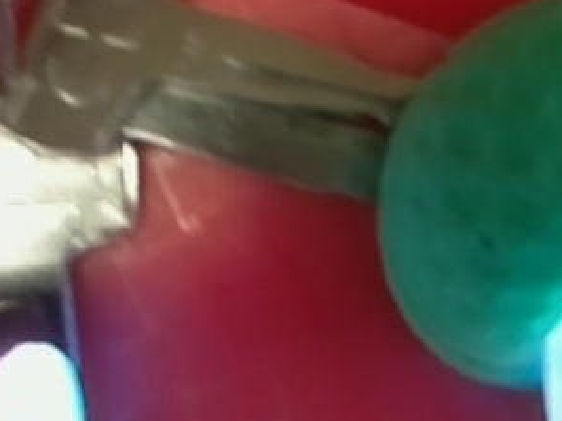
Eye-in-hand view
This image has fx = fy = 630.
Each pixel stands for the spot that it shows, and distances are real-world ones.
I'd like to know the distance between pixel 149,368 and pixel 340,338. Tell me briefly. Estimated: 21mm.
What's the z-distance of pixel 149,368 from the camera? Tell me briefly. About 72mm.
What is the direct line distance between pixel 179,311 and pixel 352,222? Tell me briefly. It's about 22mm.
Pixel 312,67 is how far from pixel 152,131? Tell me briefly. I get 19mm.
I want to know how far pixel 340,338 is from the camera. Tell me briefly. 72mm.
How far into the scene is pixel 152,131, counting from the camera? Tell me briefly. Roughly 68mm.
